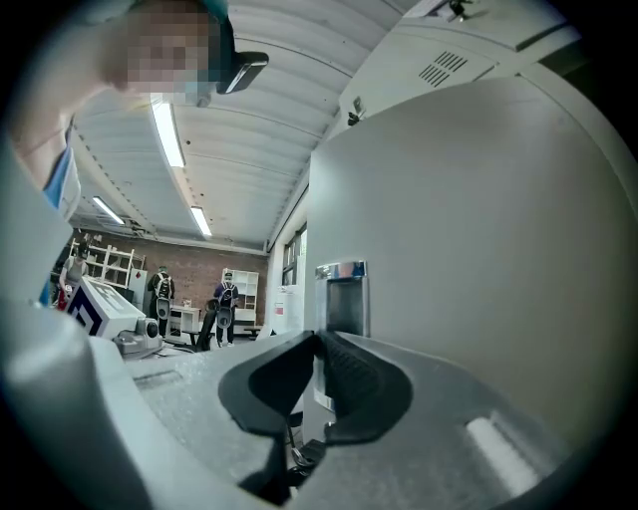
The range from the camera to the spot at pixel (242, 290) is 3.96 m.
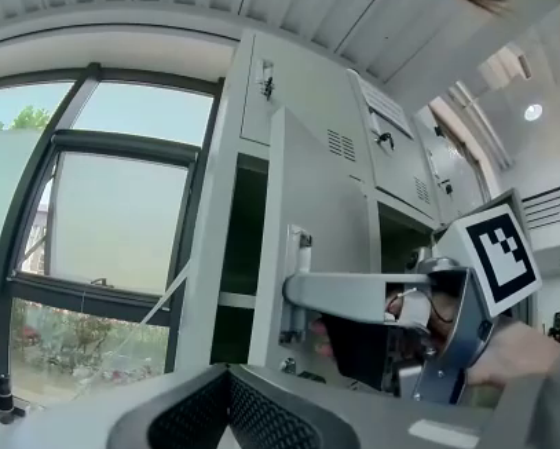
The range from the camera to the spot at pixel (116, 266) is 0.84 m.
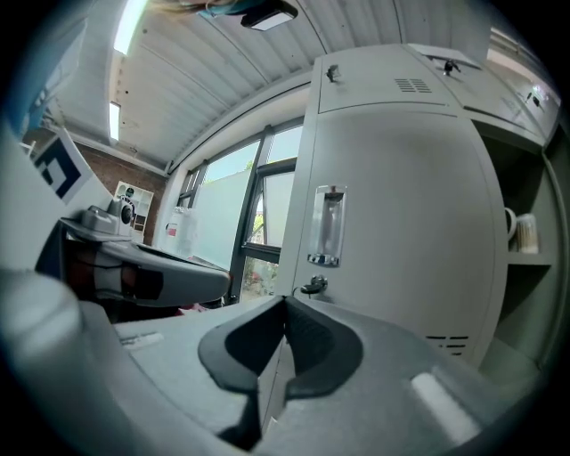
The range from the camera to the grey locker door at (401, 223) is 0.12 m.
